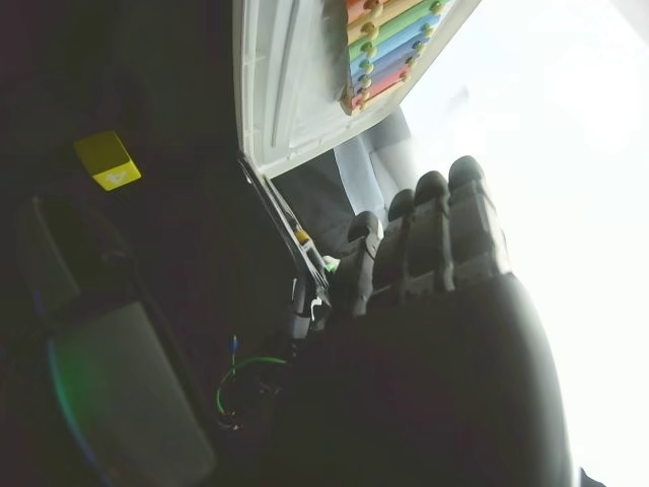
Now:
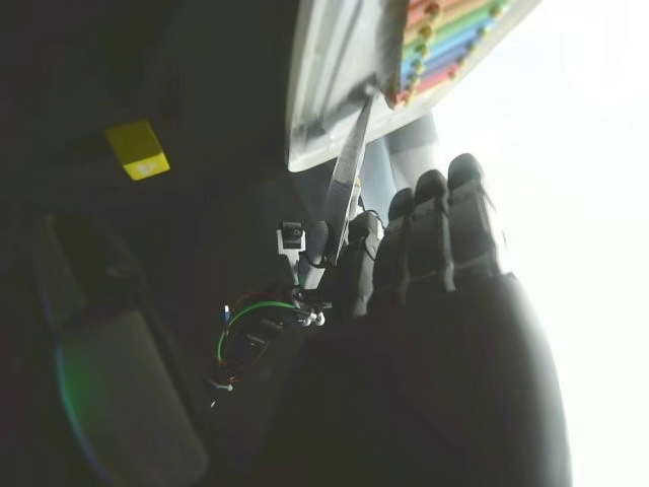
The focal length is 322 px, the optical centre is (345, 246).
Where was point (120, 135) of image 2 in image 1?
[87, 146]
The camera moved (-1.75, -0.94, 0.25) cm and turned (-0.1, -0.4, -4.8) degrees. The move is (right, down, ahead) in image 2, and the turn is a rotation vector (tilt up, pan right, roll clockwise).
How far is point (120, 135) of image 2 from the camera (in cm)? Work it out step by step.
Same point in image 1: (87, 146)
Lens distortion: too large to triangulate
Depth ≈ 21.8 cm
